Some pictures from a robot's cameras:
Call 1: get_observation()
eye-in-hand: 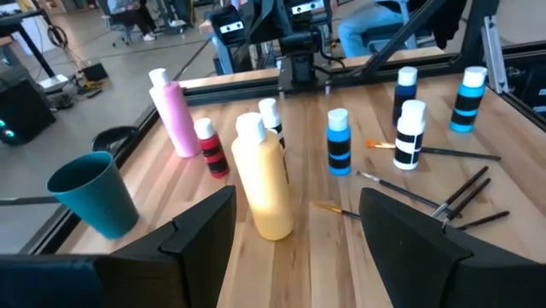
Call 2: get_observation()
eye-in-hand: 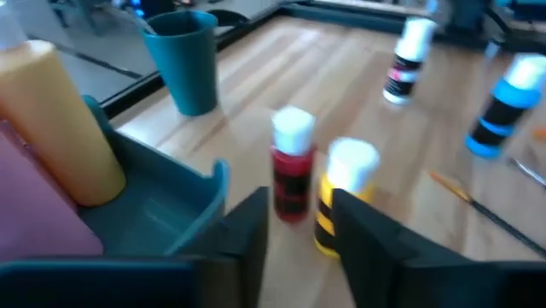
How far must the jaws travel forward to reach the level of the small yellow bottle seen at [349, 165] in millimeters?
For the fingertips to be even with the small yellow bottle seen at [349, 165], the arm must advance 47 millimetres.
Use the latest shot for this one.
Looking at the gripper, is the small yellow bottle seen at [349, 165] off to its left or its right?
Measured against the claw, the small yellow bottle seen at [349, 165] lies right.
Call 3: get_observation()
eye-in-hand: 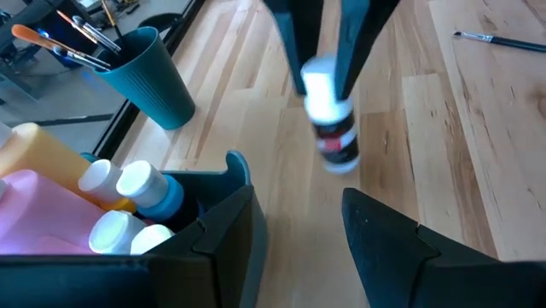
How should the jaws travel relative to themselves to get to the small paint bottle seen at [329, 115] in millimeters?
Relative to the jaws and in their own frame, the small paint bottle seen at [329, 115] is 28 millimetres right, 15 millimetres up and 96 millimetres forward.
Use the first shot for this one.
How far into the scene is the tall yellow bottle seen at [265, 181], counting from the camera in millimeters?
Relative to the camera, the tall yellow bottle seen at [265, 181] sits at a depth of 291 millimetres.
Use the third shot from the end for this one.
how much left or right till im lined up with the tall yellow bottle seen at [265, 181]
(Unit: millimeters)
Laterally, the tall yellow bottle seen at [265, 181] lies away from the gripper tips by 20 millimetres left.
